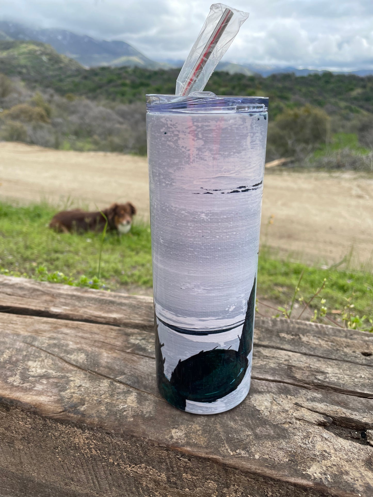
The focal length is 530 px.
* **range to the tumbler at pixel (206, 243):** 33.1 cm.
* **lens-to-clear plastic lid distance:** 30.8 cm.
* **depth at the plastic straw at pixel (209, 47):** 32.9 cm.
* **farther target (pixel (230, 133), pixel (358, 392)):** Pixel (358, 392).
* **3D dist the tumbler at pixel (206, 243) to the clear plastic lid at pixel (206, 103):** 8.4 cm.
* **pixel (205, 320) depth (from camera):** 34.7 cm.
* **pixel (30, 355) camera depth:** 42.4 cm.
